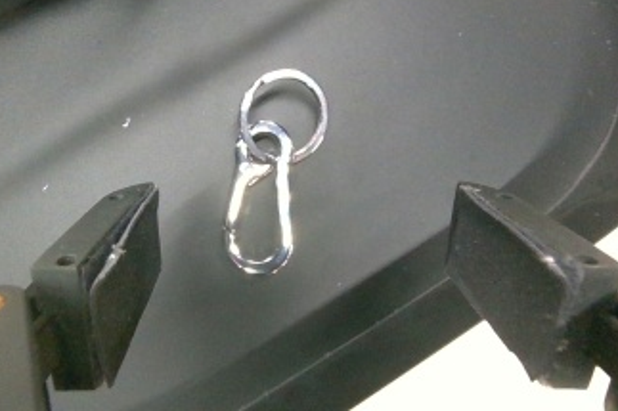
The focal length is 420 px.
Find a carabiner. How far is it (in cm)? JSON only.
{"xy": [251, 171], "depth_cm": 13.9}
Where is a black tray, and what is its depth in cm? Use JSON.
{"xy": [485, 58], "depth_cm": 14.9}
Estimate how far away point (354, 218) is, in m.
0.143
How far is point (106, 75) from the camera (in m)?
0.136
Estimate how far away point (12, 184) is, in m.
0.133
